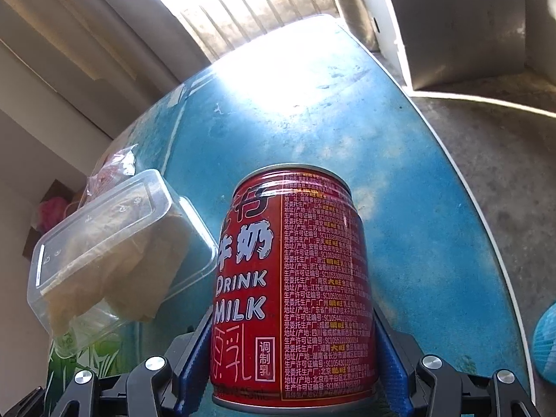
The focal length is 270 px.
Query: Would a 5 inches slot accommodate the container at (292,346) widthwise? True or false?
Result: true
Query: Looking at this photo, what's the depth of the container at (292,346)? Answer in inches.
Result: 2.9 inches
